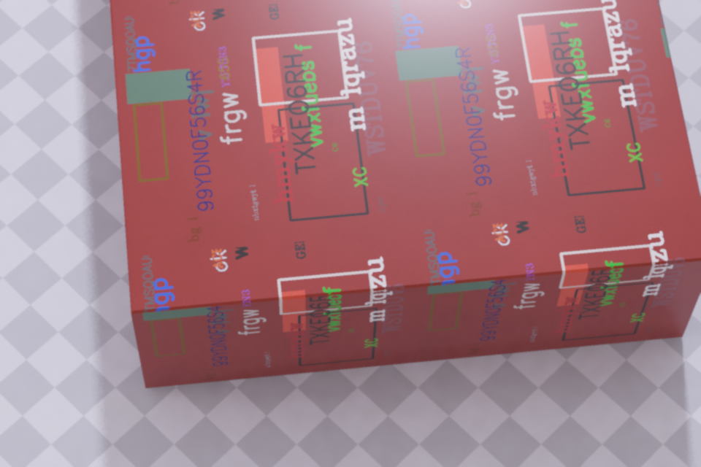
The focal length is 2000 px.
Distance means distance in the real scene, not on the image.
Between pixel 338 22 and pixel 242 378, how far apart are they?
13.2 cm

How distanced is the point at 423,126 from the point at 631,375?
121 mm

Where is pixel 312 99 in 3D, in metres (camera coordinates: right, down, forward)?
(-0.013, -0.047, 0.700)

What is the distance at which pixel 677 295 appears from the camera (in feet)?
2.293

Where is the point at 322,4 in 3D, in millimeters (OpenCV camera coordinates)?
(-10, -82, 718)

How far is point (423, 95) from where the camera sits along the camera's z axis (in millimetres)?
701

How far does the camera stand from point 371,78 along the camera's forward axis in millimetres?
704

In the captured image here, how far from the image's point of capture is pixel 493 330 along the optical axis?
70.9 centimetres

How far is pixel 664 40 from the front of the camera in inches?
28.09

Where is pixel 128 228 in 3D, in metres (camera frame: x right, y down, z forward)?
(-0.075, -0.002, 0.676)

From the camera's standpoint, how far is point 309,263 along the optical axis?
0.671 meters

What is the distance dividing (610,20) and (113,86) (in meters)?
0.196

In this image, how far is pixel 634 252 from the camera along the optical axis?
2.216 feet

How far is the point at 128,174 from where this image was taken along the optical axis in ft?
2.248

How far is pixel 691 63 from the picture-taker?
0.787m

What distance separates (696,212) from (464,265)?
0.269 ft

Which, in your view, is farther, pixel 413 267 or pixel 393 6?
pixel 393 6

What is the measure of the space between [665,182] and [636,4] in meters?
0.073

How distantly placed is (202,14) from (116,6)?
1.22 inches
